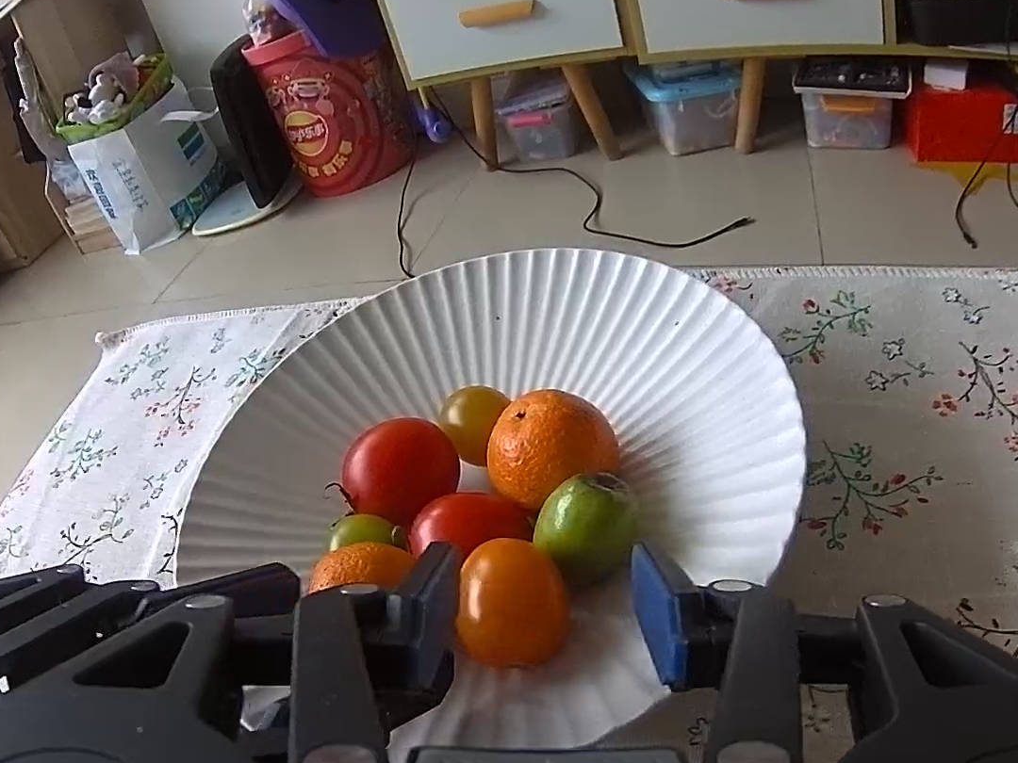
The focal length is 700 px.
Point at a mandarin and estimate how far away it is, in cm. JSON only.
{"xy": [548, 436], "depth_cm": 20.5}
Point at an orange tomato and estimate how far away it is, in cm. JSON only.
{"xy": [511, 610], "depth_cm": 16.6}
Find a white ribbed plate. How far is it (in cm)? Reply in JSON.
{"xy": [694, 389], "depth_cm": 22.4}
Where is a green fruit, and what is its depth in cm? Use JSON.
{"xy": [589, 521], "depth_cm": 18.1}
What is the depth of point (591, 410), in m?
0.213
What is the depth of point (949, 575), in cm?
18.6
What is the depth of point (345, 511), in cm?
24.2
